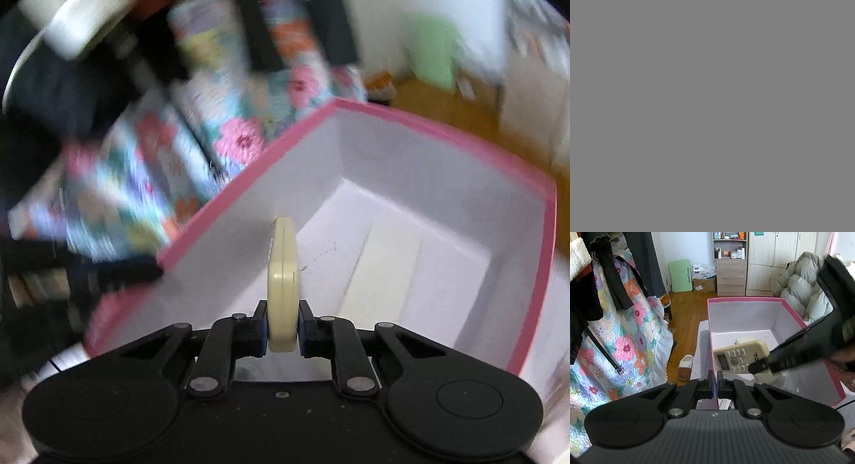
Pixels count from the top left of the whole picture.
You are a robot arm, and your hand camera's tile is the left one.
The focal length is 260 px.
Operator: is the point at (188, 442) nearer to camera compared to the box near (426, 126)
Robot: yes
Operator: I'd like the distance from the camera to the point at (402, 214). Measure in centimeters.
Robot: Roughly 25.8 cm.
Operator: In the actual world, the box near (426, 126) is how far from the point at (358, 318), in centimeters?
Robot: 16.4 cm or so.
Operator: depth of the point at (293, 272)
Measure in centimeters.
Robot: 12.5 cm or so.
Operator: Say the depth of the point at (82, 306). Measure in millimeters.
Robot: Close to 107 mm.
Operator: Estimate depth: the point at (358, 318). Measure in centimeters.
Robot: Maybe 20.6 cm.
